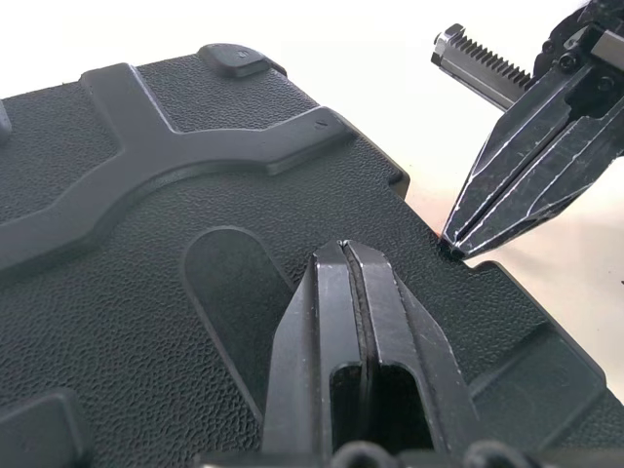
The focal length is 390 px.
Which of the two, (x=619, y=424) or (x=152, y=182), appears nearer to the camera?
(x=619, y=424)

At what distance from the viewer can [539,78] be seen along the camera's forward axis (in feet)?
0.438

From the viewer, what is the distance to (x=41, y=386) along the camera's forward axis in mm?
86

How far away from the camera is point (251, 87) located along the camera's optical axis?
0.553 feet

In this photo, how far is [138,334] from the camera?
0.094 metres

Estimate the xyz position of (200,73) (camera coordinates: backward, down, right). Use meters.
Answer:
(-0.171, -0.072, -0.048)

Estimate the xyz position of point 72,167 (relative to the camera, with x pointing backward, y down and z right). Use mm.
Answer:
(-128, -23, -79)

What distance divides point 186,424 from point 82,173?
0.088 metres

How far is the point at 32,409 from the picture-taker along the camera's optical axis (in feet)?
0.266

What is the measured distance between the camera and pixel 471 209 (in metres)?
0.117

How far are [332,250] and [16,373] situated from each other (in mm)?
78

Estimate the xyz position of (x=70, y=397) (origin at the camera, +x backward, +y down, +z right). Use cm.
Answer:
(-8.3, 3.5, -5.2)

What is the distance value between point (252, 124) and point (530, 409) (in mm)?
131

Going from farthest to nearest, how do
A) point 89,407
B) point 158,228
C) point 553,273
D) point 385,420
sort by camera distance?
point 553,273, point 158,228, point 89,407, point 385,420

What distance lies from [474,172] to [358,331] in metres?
0.079

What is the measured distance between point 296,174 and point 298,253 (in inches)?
1.27

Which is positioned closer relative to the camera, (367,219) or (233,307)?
(233,307)

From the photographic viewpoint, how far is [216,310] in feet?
0.326

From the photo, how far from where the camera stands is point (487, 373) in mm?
97

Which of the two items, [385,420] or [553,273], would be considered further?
[553,273]

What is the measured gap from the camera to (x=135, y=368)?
8.9 centimetres

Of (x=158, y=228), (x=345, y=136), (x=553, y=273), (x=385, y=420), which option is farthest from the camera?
(x=553, y=273)
